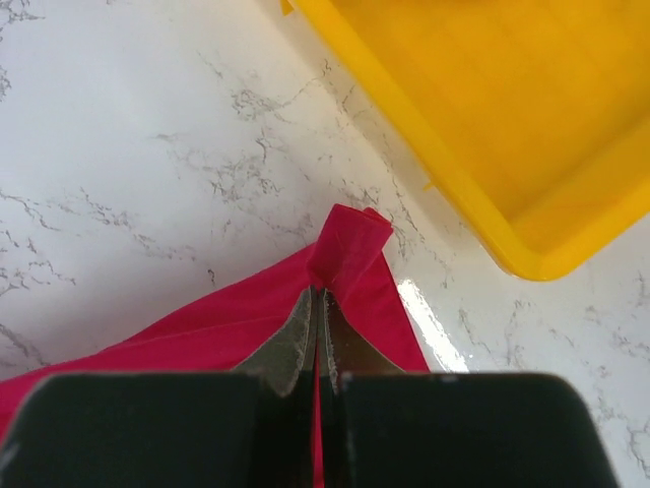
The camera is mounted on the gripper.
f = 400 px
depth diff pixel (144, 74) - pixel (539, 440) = 20.4 cm
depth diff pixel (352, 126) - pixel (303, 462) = 16.2 cm
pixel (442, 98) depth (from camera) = 22.1 cm
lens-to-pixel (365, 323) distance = 21.5 cm
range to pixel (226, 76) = 23.2 cm
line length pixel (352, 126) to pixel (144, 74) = 12.8 cm
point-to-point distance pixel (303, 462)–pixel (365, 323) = 15.3 cm
